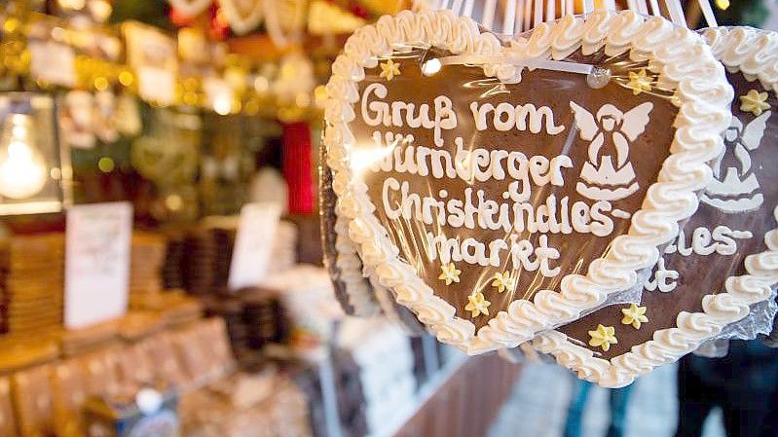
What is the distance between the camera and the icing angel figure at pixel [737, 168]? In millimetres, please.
396
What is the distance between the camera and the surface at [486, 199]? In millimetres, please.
426
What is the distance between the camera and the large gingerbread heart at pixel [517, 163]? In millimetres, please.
417
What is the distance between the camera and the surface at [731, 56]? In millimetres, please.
387
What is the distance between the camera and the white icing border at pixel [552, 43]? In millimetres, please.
400
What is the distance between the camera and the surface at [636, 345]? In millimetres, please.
410
